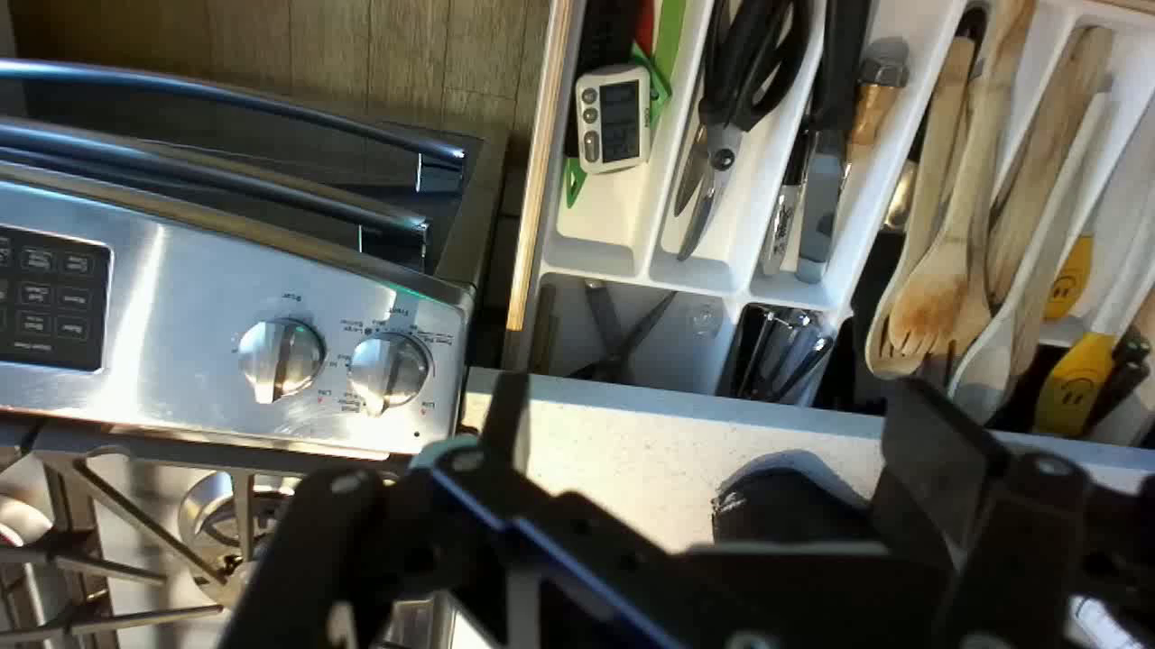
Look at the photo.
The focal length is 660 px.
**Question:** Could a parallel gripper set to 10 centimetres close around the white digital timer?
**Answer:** Yes.

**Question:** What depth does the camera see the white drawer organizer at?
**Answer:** ~58.5 centimetres.

